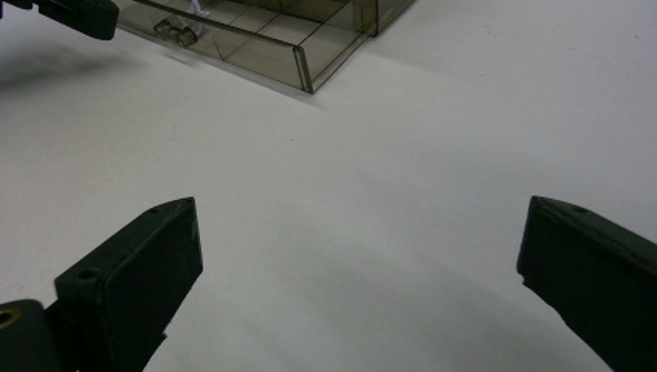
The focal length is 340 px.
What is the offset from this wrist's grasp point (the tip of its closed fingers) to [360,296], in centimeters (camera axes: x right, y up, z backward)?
(0.3, -3.4, -1.1)

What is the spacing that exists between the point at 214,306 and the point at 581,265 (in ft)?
0.380

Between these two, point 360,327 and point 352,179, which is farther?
point 352,179

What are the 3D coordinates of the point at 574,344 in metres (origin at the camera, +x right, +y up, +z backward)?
(0.078, -0.051, -0.106)

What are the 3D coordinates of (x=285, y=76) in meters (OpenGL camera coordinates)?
(-0.025, 0.064, -0.199)

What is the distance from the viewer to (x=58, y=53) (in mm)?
267

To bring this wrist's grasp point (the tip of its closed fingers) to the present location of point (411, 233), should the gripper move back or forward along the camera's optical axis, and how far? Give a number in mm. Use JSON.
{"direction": "forward", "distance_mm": 24}

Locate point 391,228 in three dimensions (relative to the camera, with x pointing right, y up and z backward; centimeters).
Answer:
(2.6, -1.8, -13.9)

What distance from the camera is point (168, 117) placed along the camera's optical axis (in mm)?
201

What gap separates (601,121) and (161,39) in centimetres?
29.1

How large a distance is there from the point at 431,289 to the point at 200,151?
0.133 meters

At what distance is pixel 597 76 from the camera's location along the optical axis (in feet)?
0.589

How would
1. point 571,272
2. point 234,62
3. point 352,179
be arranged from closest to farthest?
1. point 571,272
2. point 352,179
3. point 234,62

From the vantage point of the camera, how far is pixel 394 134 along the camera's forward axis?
171mm

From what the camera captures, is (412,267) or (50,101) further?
(50,101)

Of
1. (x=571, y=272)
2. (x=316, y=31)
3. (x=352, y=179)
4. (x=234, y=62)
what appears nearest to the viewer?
(x=571, y=272)

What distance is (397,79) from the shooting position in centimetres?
19.6

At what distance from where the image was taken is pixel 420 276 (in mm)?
125

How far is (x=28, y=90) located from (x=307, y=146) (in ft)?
0.718

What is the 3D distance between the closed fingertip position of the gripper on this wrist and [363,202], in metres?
0.036

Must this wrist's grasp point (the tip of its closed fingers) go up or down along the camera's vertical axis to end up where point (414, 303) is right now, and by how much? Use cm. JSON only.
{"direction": "down", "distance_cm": 3.5}

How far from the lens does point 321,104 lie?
0.627 ft

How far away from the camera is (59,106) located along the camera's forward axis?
222 millimetres

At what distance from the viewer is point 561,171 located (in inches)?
5.75

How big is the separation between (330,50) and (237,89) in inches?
2.44

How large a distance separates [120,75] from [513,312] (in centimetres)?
27.2

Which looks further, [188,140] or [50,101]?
[50,101]
